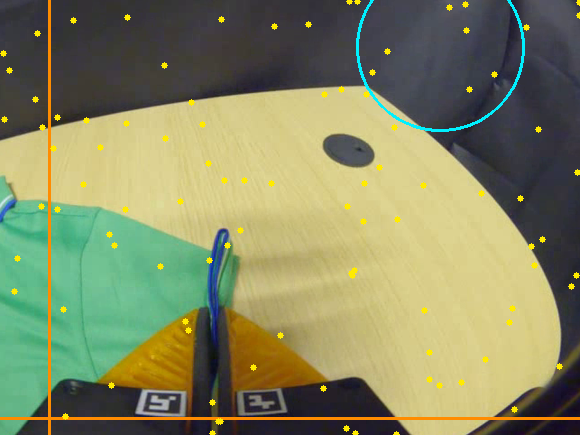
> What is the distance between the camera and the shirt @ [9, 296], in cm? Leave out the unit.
11.8
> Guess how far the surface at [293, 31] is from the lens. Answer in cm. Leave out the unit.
28.8
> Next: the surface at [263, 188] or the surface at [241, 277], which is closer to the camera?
surface at [241, 277]
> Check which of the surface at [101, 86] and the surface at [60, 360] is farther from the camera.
surface at [101, 86]
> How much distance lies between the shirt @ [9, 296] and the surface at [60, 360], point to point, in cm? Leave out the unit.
6.6
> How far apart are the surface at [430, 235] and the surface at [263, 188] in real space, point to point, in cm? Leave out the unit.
15.1
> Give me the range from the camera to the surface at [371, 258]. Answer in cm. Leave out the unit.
20.5
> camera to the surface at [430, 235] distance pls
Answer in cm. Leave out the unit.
22.8
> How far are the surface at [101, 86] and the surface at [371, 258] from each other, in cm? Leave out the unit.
34.1
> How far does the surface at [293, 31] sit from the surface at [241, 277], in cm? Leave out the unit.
32.0
